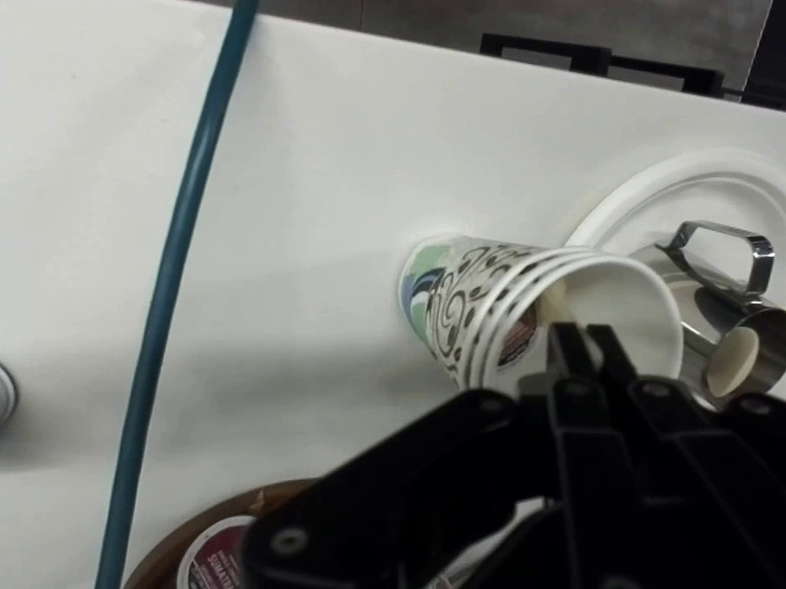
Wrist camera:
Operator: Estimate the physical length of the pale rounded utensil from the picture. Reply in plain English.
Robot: The actual length of the pale rounded utensil is close to 3.6 cm.
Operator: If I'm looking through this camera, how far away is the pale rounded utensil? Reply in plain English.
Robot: From the viewpoint of this photo, the pale rounded utensil is 28.9 cm away.
